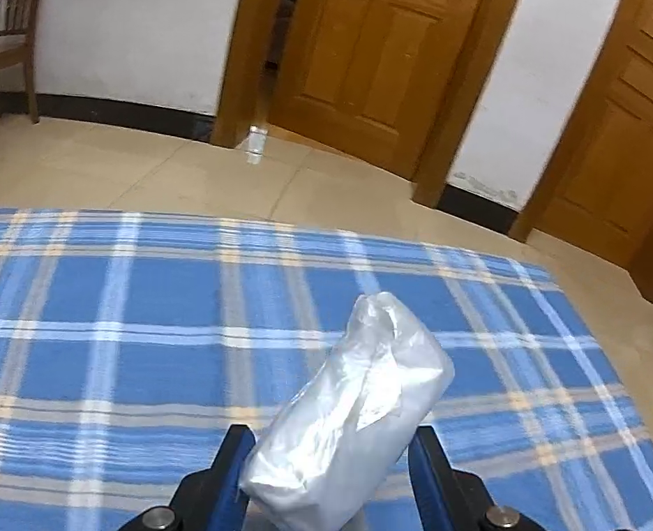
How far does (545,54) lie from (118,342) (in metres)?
1.677

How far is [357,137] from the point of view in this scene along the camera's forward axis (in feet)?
6.359

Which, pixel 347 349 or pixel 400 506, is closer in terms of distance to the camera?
pixel 347 349

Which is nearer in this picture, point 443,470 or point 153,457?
point 443,470

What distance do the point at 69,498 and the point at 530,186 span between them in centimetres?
183.4

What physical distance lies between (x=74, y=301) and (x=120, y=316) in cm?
3.0

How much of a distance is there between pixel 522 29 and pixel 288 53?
1.069 m

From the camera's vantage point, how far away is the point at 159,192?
1.378m

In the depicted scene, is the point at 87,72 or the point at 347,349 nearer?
the point at 347,349

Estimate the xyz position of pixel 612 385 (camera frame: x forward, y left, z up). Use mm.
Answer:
(251, -207, -80)

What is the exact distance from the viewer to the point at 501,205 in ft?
5.567

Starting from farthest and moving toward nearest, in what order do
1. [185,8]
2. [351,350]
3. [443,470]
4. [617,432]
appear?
[185,8] → [617,432] → [351,350] → [443,470]

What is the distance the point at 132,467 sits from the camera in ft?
0.462

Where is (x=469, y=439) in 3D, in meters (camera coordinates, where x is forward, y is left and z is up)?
(0.189, -0.070, -0.084)

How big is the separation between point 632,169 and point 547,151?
0.603 m

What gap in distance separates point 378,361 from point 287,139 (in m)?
1.990

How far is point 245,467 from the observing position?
0.090m

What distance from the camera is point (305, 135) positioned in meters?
2.033

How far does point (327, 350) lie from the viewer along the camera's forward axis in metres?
0.217

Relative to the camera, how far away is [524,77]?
1386 mm

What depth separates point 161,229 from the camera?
0.265 metres

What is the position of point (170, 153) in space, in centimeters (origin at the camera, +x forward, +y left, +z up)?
(162.6, 62.7, 46.6)

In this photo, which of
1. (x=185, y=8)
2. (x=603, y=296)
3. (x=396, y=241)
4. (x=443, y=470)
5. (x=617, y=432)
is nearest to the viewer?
(x=443, y=470)
